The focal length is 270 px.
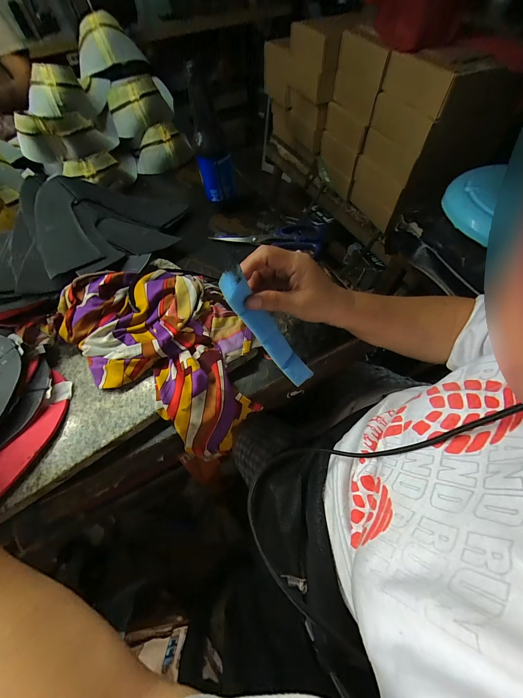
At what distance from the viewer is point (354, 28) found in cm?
65.1

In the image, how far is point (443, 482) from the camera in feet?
0.680

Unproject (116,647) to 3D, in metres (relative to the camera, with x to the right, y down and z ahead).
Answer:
(-0.099, 0.203, 0.182)

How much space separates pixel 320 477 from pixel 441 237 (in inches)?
21.79

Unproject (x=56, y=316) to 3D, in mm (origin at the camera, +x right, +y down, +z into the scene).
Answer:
(-252, -40, 327)

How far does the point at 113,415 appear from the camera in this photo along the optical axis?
0.968 feet

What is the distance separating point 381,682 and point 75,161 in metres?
0.783

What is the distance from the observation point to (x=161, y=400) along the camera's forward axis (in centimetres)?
29.7

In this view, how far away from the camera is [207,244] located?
0.467 meters

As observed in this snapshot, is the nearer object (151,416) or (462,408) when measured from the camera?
(462,408)

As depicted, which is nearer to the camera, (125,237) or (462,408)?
(462,408)

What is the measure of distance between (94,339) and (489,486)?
0.391 m

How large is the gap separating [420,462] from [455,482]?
0.035m

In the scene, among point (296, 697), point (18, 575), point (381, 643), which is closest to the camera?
point (296, 697)

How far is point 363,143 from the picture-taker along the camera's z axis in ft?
2.419

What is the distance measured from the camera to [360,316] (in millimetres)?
295

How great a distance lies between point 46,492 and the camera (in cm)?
27.0

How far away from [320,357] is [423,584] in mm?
224

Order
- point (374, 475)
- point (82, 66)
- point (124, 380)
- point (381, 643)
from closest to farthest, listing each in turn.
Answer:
point (381, 643), point (374, 475), point (124, 380), point (82, 66)

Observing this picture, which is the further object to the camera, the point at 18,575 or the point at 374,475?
the point at 374,475

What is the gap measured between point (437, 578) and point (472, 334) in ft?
0.808

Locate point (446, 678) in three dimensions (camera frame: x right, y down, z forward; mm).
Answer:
(89, 158, 128)

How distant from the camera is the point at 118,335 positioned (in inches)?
12.81
